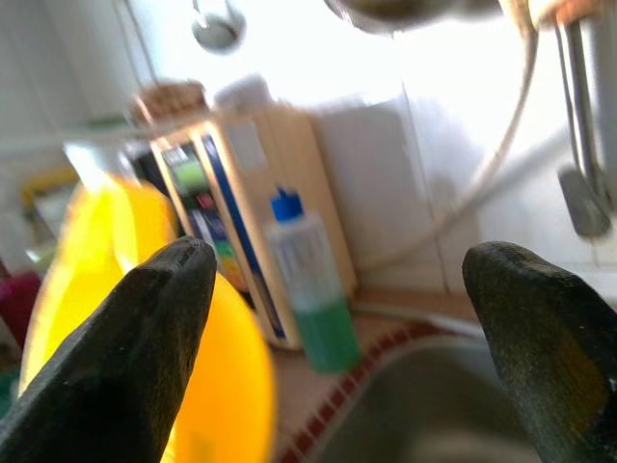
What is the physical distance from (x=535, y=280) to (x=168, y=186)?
0.47 meters

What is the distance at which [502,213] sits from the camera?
0.43 metres

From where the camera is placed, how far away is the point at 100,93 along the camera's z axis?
2.748 feet

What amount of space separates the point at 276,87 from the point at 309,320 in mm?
341

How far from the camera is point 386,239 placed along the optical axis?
53.8 centimetres

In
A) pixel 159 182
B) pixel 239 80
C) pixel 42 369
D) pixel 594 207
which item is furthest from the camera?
pixel 239 80

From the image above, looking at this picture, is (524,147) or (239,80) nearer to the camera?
(524,147)

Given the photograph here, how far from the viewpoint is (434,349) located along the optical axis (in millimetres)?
437

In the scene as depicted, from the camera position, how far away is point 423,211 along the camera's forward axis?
0.49 meters

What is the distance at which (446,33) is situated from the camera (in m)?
0.40

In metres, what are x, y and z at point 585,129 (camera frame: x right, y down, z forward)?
(0.246, -0.087, 0.342)

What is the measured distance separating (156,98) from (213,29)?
146 mm

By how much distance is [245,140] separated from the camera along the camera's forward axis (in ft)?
1.34

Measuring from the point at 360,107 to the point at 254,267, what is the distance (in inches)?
9.54

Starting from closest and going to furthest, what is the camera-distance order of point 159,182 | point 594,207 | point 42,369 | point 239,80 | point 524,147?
1. point 42,369
2. point 594,207
3. point 524,147
4. point 159,182
5. point 239,80

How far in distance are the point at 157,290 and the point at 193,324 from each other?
0.02 metres

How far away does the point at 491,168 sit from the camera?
416mm

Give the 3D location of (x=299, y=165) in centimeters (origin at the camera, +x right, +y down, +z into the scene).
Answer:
(-1.1, -7.4, 46.3)

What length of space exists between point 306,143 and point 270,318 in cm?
21.8

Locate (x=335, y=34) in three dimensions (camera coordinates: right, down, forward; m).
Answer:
(0.033, -0.240, 0.479)

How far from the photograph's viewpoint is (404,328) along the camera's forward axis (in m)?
0.47

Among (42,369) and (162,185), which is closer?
(42,369)
